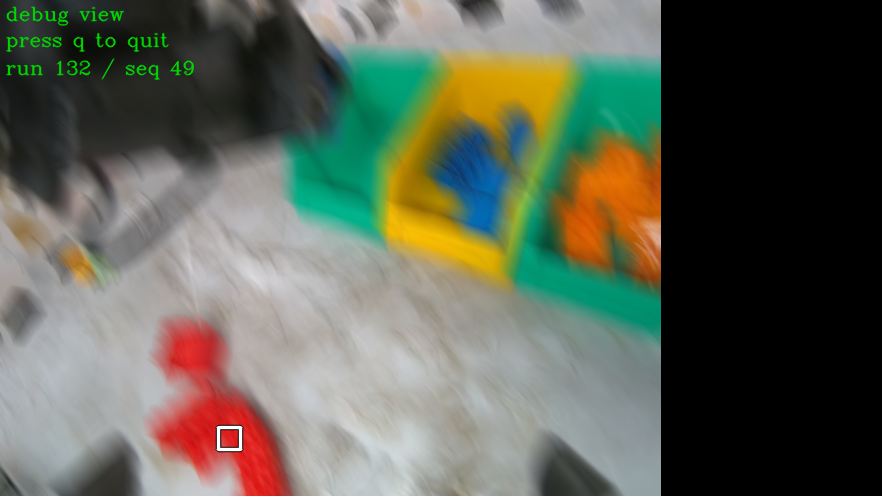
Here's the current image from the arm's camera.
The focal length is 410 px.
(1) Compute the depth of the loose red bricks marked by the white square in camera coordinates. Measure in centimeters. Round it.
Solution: Around 36 centimeters
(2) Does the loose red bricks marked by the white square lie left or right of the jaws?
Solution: Left
